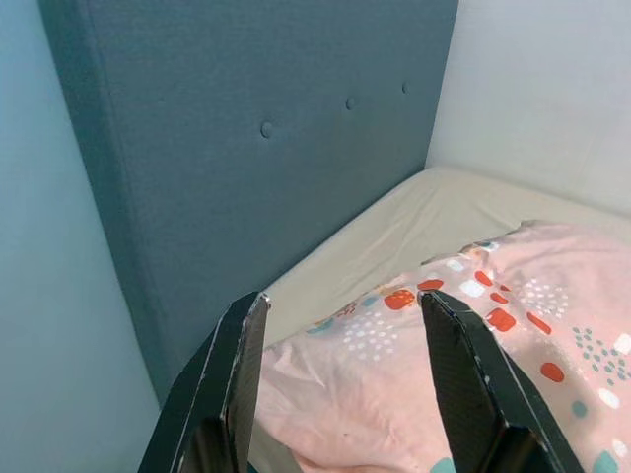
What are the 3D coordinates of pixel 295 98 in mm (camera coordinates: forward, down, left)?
(578, -199, 39)

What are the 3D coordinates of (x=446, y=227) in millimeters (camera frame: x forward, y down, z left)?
(855, -18, -265)

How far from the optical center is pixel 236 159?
1.733ft

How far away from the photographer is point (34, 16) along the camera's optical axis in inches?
14.54

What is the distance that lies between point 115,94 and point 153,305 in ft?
0.889

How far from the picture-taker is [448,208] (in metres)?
0.912

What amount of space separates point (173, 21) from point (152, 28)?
0.93 inches

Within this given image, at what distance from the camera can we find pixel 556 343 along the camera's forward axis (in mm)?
401

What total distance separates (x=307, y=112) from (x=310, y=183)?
13.4 cm

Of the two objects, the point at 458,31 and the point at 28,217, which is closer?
the point at 28,217

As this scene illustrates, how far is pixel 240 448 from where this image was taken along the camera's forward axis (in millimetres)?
75

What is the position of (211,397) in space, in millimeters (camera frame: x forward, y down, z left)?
(71, 29, 20)

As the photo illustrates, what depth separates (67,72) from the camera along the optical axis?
385mm

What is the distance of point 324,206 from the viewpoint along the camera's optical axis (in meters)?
0.785

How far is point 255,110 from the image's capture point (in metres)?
0.524

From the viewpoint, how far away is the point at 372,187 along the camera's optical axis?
90.8 cm

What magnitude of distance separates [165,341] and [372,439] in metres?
0.339

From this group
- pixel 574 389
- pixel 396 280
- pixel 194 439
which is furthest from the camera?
pixel 396 280

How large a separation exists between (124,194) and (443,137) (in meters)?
0.858

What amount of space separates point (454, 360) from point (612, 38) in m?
0.995

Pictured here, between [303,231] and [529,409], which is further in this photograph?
[303,231]

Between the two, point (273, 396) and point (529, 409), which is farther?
point (273, 396)

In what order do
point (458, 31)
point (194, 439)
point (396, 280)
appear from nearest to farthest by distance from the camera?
point (194, 439) < point (396, 280) < point (458, 31)
